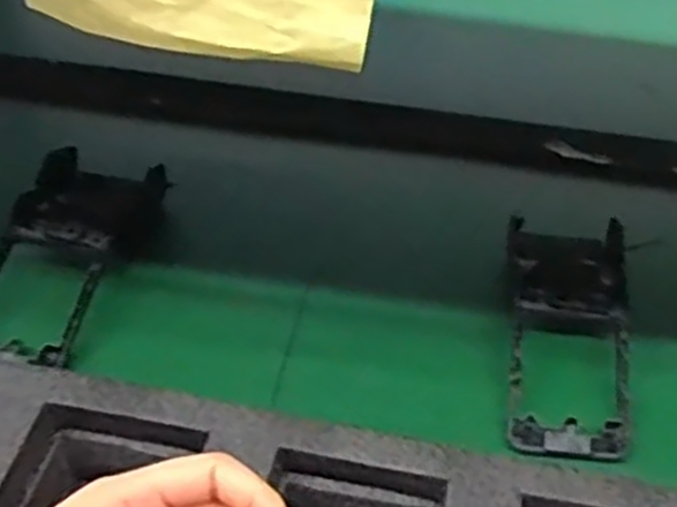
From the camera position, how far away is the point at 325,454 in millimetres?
421

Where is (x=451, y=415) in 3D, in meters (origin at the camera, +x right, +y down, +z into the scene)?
(0.070, 0.100, 0.544)

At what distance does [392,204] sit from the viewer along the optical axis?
74.1 cm

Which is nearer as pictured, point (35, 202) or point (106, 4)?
point (106, 4)

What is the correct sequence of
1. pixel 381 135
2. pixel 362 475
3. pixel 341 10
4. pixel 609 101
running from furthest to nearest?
pixel 609 101 → pixel 381 135 → pixel 362 475 → pixel 341 10

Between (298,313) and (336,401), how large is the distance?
7.6 cm

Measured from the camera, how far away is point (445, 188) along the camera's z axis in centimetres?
73.5

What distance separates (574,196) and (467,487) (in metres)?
0.36

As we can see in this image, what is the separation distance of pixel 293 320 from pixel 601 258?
0.21 meters

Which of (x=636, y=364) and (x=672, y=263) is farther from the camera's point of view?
(x=672, y=263)

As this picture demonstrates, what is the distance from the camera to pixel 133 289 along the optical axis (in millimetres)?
609

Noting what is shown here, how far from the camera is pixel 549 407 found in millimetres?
530

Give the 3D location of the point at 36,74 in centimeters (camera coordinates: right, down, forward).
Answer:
(-26.0, -15.5, 80.7)

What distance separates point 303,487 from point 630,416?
0.21 m

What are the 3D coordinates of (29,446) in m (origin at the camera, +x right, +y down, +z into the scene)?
(-0.144, 0.091, 0.431)

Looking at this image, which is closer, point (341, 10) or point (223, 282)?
point (341, 10)

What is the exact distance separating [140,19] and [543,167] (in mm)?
459

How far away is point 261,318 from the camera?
59.8cm

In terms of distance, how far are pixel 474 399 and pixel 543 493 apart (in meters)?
0.15

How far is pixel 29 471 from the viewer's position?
43.4 cm

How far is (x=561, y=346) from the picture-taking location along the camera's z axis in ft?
1.86

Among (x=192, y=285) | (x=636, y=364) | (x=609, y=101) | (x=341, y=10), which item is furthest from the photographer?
(x=609, y=101)

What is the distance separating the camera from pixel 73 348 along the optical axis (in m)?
0.57
